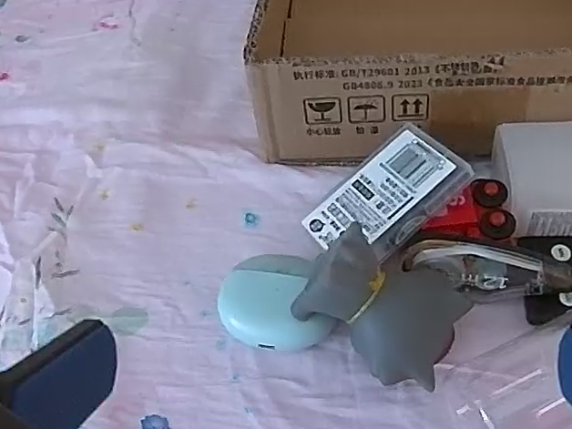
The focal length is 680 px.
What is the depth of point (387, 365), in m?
0.284
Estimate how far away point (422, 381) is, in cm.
28.8
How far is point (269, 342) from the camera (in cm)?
31.1
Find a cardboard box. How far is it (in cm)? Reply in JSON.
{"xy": [454, 13], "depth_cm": 49.0}
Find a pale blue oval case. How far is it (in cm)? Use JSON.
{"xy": [257, 292], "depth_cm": 31.8}
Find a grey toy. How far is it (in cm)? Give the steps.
Pixel: (399, 312)
Edge pixels: (311, 271), (449, 348)
Size in pixels = √((449 − 311)² + (348 − 271)²) = 158 px
Physical size ≈ 7.1 cm
Depth = focal length × physical size / size in pixels = 680 × 7.1 / 158 = 30.6 cm
